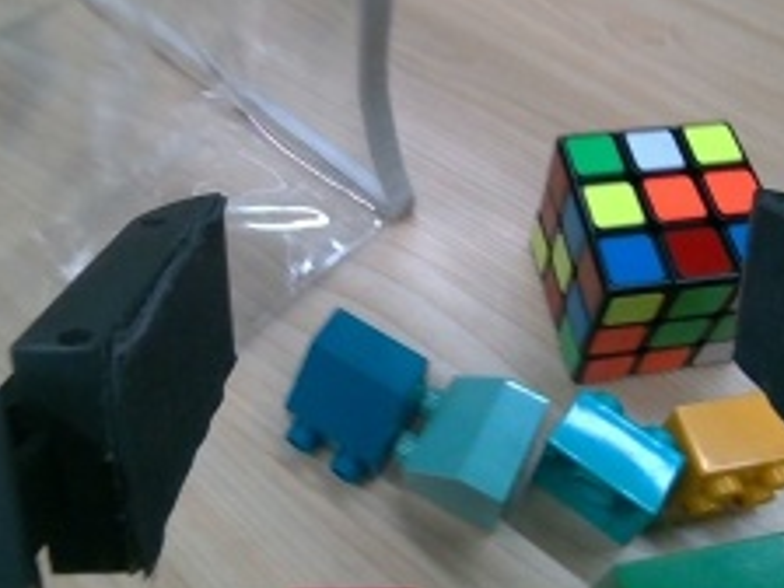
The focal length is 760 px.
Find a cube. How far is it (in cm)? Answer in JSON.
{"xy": [645, 243], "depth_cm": 20.4}
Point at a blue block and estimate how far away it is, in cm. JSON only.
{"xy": [355, 393], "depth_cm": 20.8}
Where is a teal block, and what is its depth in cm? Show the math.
Pixel: (474, 439)
Edge pixels: (436, 501), (512, 379)
Span in pixels = sqrt((512 - 436)^2 + (501 - 379)^2) = 144 px
True span ≈ 3.9 cm
Distance from the camera = focal length * true span / span in pixels = 760 * 3.9 / 144 = 20.6 cm
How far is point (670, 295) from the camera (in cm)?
20.1
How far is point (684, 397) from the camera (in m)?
0.237
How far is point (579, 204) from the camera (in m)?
0.214
